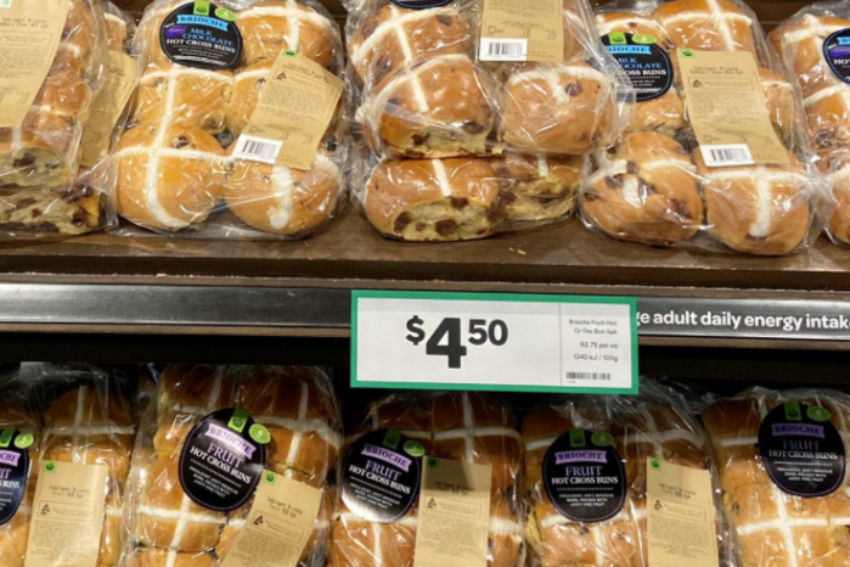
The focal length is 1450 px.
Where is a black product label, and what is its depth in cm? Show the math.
Position in the image: (224, 460)
Edges: (203, 506), (243, 410)
Size in pixels = √((243 - 203)² + (506 - 410)²) = 104 px
Physical size ≈ 7.8 cm
Distance = focal length · physical size / size in pixels = 1450 · 7.8 / 104 = 108.8 cm
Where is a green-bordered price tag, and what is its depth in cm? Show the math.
Position in the image: (493, 341)
Edges: (352, 338), (634, 346)
Size in pixels = √((634 - 352)² + (346 - 338)²) = 282 px
Physical size ≈ 18.6 cm
Distance = focal length · physical size / size in pixels = 1450 · 18.6 / 282 = 95.6 cm
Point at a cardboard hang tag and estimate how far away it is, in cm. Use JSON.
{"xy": [451, 546], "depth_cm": 106.4}
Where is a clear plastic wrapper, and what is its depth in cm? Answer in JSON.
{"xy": [220, 507], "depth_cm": 105.8}
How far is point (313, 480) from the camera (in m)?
1.08
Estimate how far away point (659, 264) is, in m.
0.96
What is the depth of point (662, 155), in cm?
98.4
